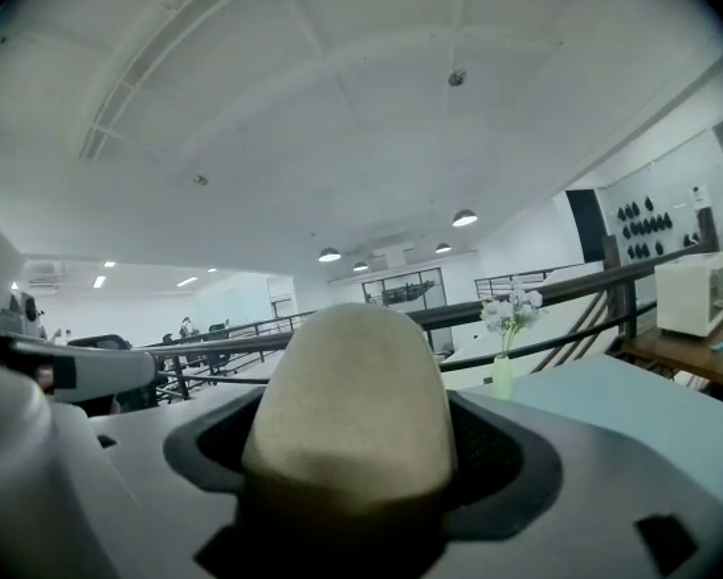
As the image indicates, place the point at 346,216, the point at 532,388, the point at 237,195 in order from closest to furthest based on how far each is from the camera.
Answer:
the point at 532,388 < the point at 237,195 < the point at 346,216

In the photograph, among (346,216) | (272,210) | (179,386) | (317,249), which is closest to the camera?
(179,386)

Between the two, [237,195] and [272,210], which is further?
[272,210]

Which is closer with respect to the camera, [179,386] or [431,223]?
[179,386]

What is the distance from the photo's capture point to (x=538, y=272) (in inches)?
129.13

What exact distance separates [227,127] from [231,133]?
97 mm

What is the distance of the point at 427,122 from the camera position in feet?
7.753

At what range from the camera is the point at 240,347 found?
919mm

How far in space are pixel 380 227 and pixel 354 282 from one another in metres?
2.903

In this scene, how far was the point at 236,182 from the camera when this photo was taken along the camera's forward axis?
2.756 metres

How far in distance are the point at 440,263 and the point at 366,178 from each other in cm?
401.2

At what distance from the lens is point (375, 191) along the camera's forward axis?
3894mm

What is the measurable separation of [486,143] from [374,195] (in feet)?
7.687

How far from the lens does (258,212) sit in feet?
12.144

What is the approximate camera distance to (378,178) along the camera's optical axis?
11.498ft

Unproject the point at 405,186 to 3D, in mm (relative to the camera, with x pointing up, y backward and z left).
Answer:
(2120, -3821, -911)

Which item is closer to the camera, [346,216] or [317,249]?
[346,216]

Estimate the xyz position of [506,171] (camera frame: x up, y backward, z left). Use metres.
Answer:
(2.216, -2.980, -2.704)

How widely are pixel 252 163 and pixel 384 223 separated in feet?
11.566

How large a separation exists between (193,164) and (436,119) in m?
3.548

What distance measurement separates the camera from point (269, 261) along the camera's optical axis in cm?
447.8

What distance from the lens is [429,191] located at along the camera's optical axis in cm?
402.9

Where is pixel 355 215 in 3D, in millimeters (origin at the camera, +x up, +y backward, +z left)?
(1785, -4660, 139)
